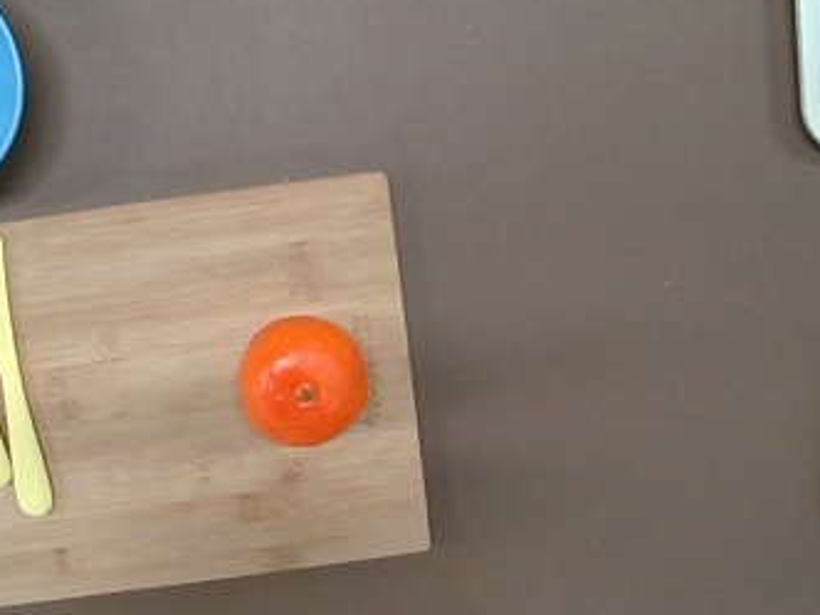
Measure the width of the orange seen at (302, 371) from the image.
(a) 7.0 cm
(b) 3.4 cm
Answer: a
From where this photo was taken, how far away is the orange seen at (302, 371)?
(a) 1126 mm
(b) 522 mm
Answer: b
